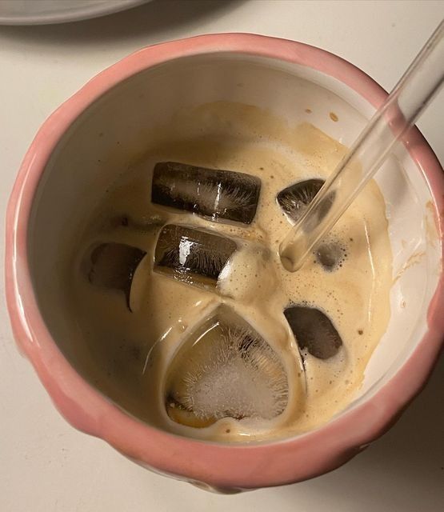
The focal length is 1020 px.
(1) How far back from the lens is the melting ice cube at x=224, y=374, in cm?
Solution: 21.9 cm
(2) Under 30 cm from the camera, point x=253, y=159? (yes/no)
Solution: yes
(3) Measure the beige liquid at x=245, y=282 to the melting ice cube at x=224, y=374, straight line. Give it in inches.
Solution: 0.8 in
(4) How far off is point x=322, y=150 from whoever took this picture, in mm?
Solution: 236 mm
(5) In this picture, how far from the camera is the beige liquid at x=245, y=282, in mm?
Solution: 226 mm
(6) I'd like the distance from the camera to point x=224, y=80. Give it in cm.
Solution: 22.3 cm
